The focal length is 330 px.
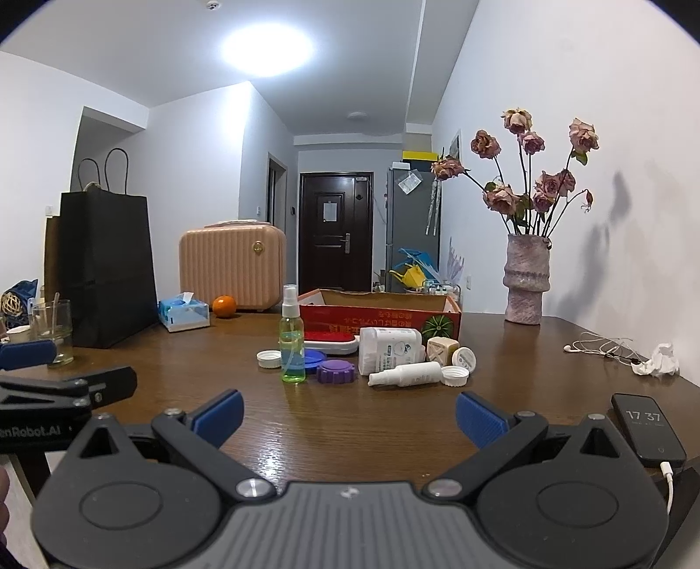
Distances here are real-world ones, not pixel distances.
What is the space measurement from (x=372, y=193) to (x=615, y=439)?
526.3 centimetres

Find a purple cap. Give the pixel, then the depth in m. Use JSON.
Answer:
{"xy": [336, 371], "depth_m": 0.430}

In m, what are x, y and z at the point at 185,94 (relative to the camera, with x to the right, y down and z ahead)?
(-1.856, -2.458, 2.675)

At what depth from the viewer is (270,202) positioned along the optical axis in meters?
4.11

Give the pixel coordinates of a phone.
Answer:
[648,429]

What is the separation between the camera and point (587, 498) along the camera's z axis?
4.6 centimetres

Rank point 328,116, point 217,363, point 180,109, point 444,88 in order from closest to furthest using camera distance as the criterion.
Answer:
1. point 217,363
2. point 444,88
3. point 180,109
4. point 328,116

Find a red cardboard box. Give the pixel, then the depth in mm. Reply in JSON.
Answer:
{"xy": [381, 312], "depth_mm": 583}

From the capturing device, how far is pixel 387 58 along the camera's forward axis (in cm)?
232.3

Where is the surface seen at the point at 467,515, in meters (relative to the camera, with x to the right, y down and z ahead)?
(0.022, 0.038, 0.050)

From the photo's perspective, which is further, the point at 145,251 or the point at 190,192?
the point at 190,192

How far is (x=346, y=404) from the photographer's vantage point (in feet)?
1.22

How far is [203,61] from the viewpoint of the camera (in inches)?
82.43

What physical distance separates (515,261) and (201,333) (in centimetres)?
79.3

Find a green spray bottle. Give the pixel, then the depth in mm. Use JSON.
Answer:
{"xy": [292, 335], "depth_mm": 414}

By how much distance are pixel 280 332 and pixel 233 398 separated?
288 mm

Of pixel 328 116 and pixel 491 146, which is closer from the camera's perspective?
pixel 491 146

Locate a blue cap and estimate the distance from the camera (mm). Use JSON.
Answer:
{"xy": [314, 360], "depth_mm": 477}

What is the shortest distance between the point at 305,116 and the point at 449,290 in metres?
3.19

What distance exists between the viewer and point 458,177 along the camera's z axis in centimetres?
237.1

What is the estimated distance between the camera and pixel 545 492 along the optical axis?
0.05 metres

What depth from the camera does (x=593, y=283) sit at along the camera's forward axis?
0.73 meters
